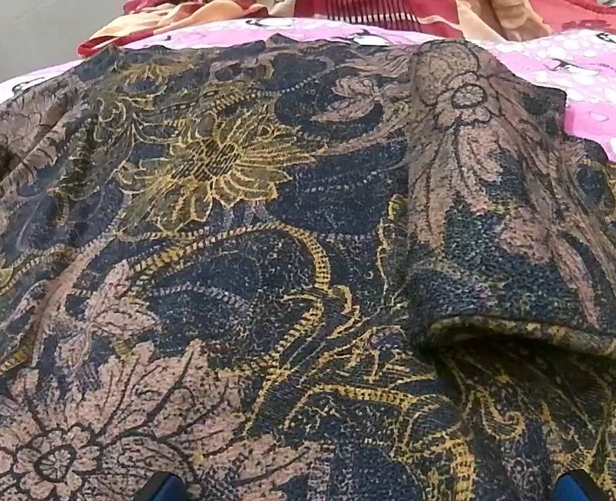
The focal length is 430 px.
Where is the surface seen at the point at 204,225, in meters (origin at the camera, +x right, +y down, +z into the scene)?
(-0.042, -0.011, 0.174)

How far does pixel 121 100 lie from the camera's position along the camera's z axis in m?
0.26

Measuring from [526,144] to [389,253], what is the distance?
0.07 meters

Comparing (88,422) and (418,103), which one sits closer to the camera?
(88,422)

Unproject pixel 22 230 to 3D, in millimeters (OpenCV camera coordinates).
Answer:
(-159, -21, 203)

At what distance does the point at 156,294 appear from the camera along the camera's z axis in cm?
15.4

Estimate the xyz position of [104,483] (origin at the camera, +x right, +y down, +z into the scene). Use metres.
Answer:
(-0.061, 0.062, 0.100)

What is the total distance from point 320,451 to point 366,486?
16mm

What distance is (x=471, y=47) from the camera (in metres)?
0.17

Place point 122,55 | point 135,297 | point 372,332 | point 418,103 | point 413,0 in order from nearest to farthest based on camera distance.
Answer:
point 372,332, point 135,297, point 418,103, point 122,55, point 413,0

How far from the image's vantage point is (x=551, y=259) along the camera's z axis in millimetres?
110

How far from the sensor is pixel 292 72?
242 mm

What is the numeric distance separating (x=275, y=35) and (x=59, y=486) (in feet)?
1.07

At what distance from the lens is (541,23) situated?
2.056 feet

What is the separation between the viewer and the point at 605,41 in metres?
0.34

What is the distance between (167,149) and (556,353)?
20.2 centimetres

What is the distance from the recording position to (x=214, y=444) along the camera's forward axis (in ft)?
0.35

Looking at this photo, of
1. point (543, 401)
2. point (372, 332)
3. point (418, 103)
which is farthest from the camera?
point (418, 103)

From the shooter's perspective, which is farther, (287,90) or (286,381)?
(287,90)

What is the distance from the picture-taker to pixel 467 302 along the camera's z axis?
0.10 m

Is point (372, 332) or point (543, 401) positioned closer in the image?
point (543, 401)

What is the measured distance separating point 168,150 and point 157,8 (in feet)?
1.52

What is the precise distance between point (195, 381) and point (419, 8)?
2.282 feet
